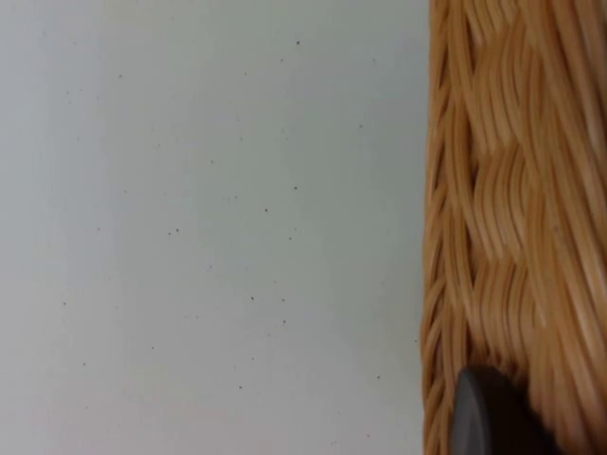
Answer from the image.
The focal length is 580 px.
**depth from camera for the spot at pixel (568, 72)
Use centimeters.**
10.7 cm

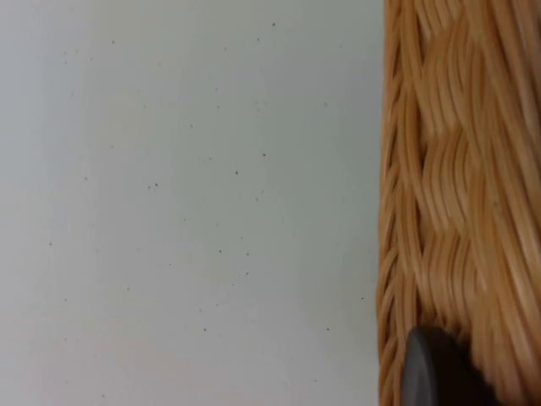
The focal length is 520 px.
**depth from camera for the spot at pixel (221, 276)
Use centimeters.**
20.8 cm

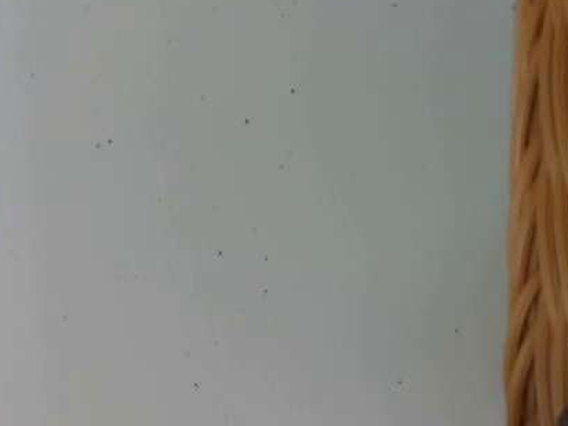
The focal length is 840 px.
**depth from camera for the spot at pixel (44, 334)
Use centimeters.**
19.2 cm

